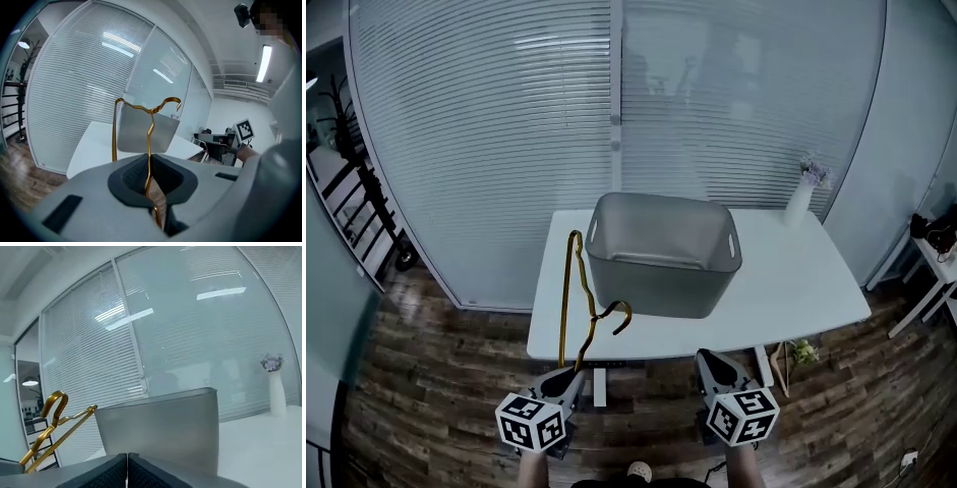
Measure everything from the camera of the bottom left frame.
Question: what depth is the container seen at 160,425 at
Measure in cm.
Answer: The container seen at 160,425 sits about 24.3 centimetres away.

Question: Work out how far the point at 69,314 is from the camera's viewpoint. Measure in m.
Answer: The depth is 1.074 metres.

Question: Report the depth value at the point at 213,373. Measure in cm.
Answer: Close to 71.6 centimetres.

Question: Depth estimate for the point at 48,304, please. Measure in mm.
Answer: Roughly 1165 millimetres.

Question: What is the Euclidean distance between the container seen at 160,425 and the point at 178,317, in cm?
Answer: That's roughly 74.2 centimetres.

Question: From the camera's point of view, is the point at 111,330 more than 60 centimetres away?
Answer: Yes.

